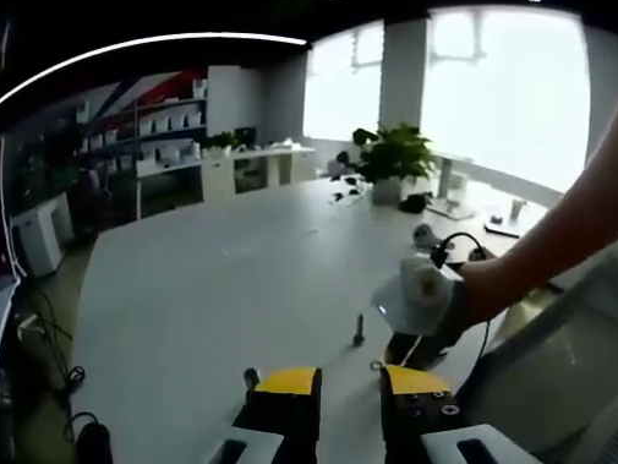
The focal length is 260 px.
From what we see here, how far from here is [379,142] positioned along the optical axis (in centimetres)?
103.1

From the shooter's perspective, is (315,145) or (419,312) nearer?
(419,312)

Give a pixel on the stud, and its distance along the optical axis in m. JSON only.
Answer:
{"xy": [359, 328], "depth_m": 0.367}

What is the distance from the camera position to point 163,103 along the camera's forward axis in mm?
4610

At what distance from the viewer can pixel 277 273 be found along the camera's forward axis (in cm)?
58.5

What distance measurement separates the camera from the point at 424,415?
0.201 feet

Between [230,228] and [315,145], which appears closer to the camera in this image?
[230,228]

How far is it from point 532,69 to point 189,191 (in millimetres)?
5395

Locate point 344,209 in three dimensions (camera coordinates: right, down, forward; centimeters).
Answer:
(13.7, -8.6, 100.3)

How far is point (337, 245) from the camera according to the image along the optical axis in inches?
28.19

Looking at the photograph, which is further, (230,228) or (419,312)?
(230,228)

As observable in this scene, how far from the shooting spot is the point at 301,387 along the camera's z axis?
0.289ft

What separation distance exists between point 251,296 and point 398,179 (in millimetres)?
840

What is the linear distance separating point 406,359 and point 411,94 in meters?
3.207

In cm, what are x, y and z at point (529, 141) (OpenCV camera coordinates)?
(203.9, -94.5, 170.4)

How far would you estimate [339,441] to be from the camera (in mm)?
230

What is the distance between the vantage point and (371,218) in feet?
2.999

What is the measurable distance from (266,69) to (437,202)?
615.4cm

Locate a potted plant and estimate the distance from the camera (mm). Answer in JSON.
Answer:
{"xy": [393, 157], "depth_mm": 984}
